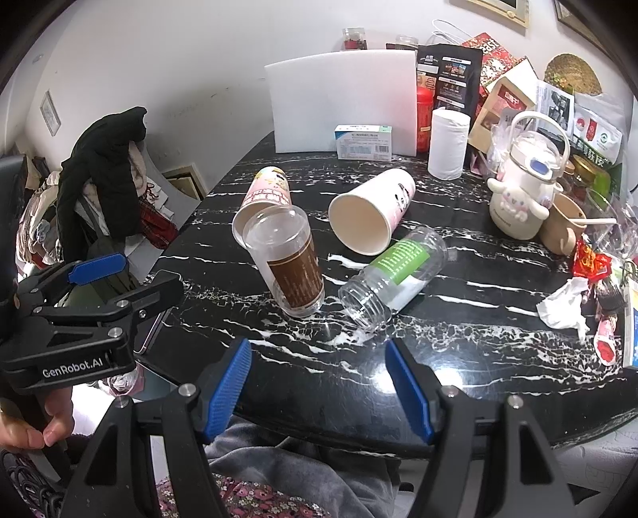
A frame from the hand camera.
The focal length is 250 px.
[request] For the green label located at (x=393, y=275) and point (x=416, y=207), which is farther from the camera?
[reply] point (x=416, y=207)
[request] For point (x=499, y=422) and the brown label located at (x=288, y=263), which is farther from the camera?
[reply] the brown label located at (x=288, y=263)
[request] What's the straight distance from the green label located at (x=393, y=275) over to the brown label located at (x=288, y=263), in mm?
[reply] 101 mm
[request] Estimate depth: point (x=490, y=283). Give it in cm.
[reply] 26.5 cm
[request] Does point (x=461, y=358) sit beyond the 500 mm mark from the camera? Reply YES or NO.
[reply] NO
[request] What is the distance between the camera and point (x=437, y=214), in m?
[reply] 0.356 m
